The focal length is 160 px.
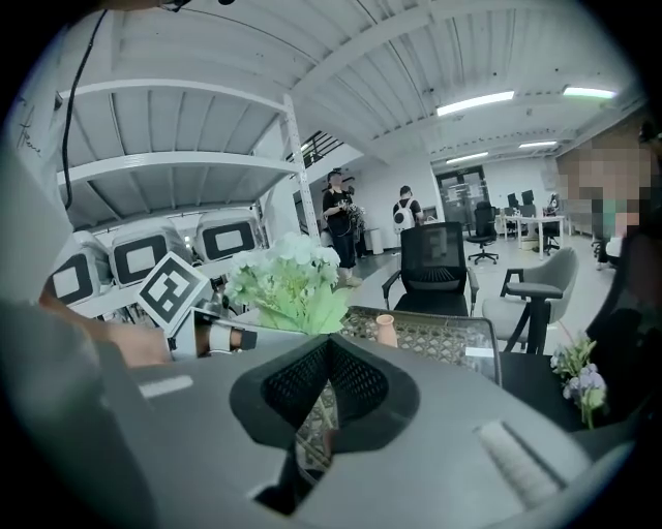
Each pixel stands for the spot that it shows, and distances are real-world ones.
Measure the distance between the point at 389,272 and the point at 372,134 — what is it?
279.1cm

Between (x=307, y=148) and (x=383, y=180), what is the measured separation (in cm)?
235.3

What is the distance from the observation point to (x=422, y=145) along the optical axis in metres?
3.036

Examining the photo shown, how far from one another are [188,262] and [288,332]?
2.211 ft

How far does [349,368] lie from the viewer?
80 mm

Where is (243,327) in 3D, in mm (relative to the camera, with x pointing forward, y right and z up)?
(134, -87, -67)

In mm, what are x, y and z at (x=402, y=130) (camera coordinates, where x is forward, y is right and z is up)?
(2348, 1350, 2463)

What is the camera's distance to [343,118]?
6.565ft

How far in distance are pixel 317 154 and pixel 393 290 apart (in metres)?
3.971

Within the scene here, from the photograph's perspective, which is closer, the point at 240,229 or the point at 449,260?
the point at 240,229

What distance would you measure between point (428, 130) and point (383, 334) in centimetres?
396.1

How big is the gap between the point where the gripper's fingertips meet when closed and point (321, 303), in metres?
0.097

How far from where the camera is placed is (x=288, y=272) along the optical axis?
193 millimetres

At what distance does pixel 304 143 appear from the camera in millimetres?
3803

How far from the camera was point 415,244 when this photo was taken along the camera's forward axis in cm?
115.0

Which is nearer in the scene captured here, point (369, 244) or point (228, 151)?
point (228, 151)

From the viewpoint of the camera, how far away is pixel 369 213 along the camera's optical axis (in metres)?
4.247

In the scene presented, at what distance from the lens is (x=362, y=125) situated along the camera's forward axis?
2.259 meters

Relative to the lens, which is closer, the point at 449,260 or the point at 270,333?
the point at 270,333

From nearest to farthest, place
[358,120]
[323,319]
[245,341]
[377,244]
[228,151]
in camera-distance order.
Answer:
[245,341] < [323,319] < [228,151] < [358,120] < [377,244]

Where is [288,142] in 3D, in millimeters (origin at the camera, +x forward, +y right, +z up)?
(780, -262, 691)

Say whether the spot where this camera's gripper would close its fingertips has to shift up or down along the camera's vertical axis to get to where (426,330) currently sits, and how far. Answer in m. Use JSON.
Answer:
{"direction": "down", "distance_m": 0.201}

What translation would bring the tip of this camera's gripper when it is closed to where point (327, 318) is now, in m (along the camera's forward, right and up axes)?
(0.092, 0.000, -0.026)

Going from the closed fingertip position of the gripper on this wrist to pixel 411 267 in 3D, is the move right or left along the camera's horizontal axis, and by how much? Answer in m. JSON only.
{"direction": "right", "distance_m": 0.622}

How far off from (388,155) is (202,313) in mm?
4494

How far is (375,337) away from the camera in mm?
525

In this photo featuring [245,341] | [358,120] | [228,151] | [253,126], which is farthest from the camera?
[358,120]
